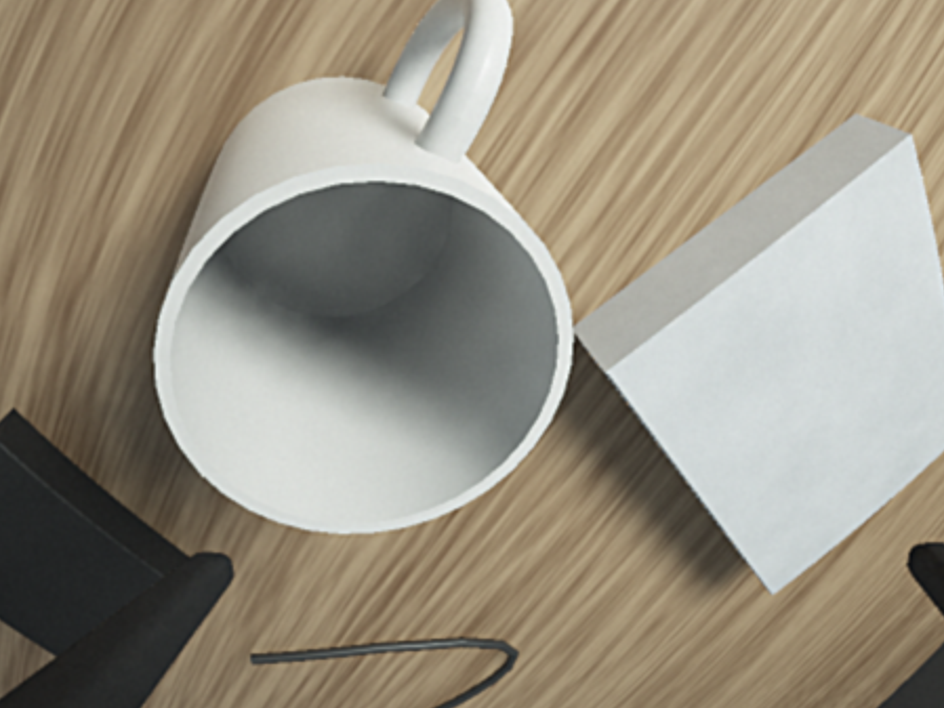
The mug lies ahead of the gripper tips, along the gripper axis, by 5 inches.
The box seen at column 795, row 349 lies ahead of the gripper tips, along the gripper axis, by 7 inches.
The box seen at column 36, row 538 lies ahead of the gripper tips, along the gripper axis, by 4 inches.
Pixel column 293, row 169 lies ahead of the gripper tips, along the gripper axis, by 1 inch.
Pixel column 413, row 637 lies ahead of the gripper tips, along the gripper axis, by 8 inches.
Pixel column 125, row 452 lies ahead of the gripper tips, along the gripper axis, by 5 inches.
